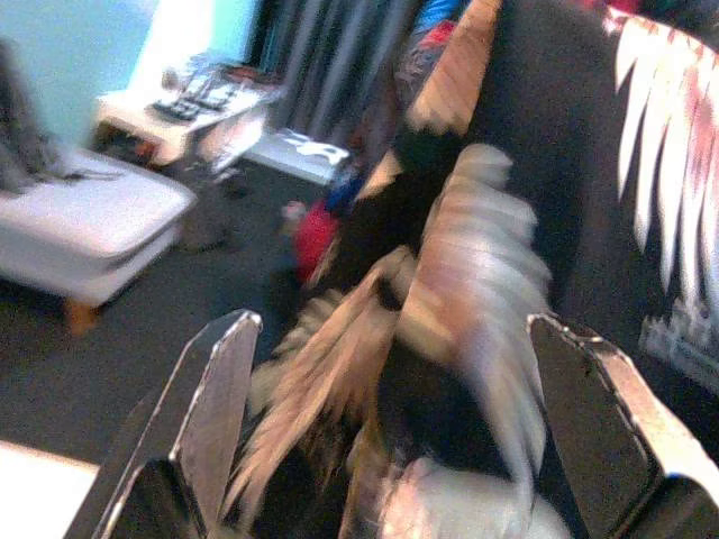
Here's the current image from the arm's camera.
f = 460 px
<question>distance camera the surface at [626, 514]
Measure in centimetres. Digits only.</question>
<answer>7.0</answer>
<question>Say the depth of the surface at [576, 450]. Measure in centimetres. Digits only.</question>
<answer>8.7</answer>
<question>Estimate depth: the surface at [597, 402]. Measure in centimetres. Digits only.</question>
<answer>7.9</answer>
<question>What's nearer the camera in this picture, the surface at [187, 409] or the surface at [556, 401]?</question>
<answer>surface at [187, 409]</answer>
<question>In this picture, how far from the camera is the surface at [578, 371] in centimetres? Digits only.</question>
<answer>8.7</answer>
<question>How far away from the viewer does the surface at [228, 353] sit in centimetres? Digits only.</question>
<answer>9.0</answer>
